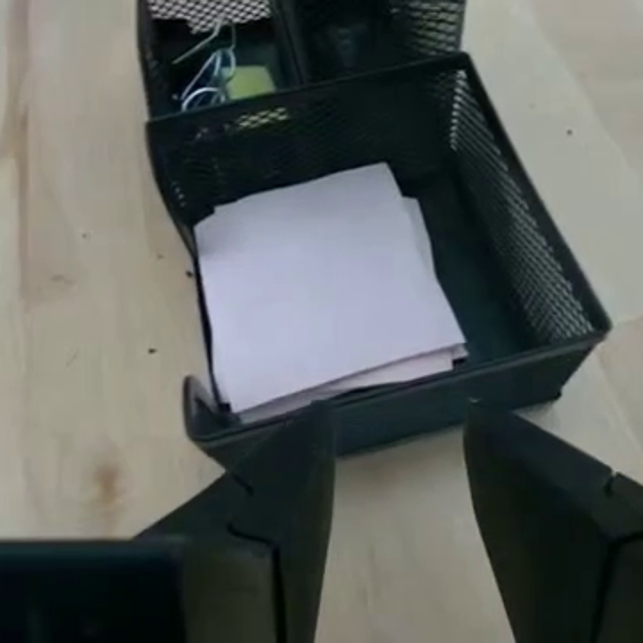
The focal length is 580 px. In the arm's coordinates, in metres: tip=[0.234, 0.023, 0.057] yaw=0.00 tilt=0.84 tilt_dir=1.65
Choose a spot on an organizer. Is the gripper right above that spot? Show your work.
Organizer: pixel (518, 233)
Going straight down, the gripper lands at: (399, 496)
Gap right in the picture ~ 0.039 m
Gap up in the picture ~ 0.071 m
Picture right, in the arm's axes = (cos(yaw), sin(yaw)) = (cos(0.00), sin(0.00)) = (1.000, 0.000)
Picture up, in the arm's axes = (-sin(yaw), cos(yaw)) = (0.000, 1.000)
Move = gap right * picture right + gap up * picture up = 0.039 * (1.000, 0.000) + 0.071 * (0.000, 1.000) = (0.039, 0.071) m
Goal = tip + move = (0.234, 0.023) + (0.039, 0.071) = (0.273, 0.094) m
Distance to move = sqrt(0.039**2 + 0.071**2) = 0.081 m
Lined up (within 0.02 m)? 0.081 >= 0.02, so no
